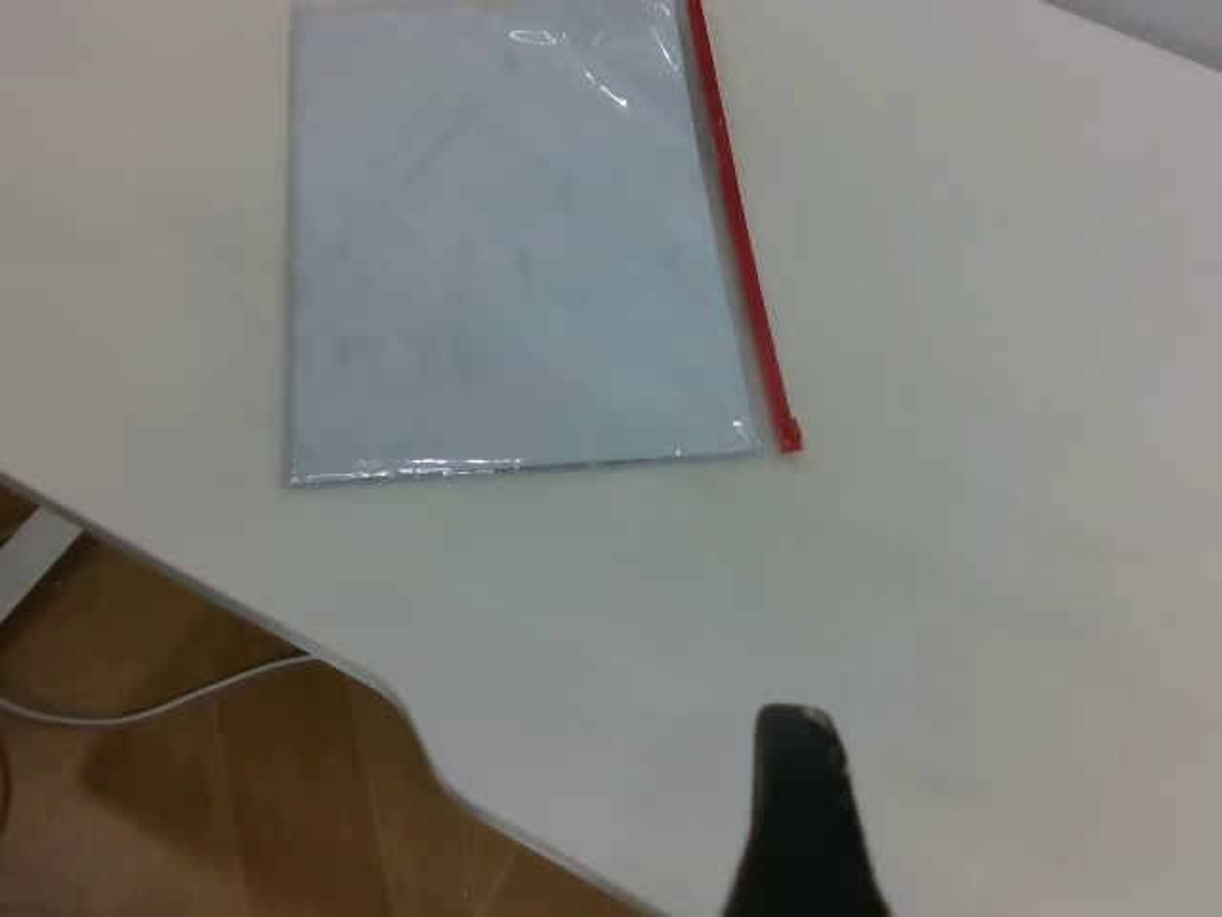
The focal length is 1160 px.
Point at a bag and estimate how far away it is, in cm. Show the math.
Pixel: (497, 247)
Edges: (291, 242), (724, 242)
Apparent size = 724 - 291 = 433 px
True size: about 22.1 cm
Distance from the camera = focal length * true size / apparent size = 1160 * 22.1 / 433 = 59.2 cm
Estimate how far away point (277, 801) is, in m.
1.293
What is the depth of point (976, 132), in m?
0.657
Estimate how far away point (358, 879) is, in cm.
125.8
